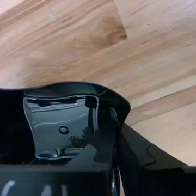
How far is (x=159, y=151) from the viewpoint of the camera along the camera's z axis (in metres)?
0.069

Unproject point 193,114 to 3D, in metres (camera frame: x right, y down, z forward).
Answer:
(0.068, 0.011, 0.123)

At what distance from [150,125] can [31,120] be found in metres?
0.085

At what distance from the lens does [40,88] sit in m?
0.118

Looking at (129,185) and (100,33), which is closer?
(129,185)

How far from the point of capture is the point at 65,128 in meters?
0.123

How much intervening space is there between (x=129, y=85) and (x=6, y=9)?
8.7cm

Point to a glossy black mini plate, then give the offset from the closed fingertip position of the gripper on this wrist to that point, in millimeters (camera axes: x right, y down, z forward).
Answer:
(34,125), offset (-57, 0, 16)

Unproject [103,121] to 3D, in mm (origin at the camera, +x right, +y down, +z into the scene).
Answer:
(4, 15, 114)

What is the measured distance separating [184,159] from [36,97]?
0.123 metres

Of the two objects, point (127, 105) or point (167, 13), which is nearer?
point (167, 13)

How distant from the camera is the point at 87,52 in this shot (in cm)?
11.0

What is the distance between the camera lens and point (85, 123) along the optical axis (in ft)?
0.389

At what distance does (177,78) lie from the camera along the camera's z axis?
0.114 m

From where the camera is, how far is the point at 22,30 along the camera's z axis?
0.353ft

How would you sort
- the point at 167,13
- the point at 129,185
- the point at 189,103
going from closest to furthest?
the point at 129,185, the point at 167,13, the point at 189,103

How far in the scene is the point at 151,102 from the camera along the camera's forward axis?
121 mm
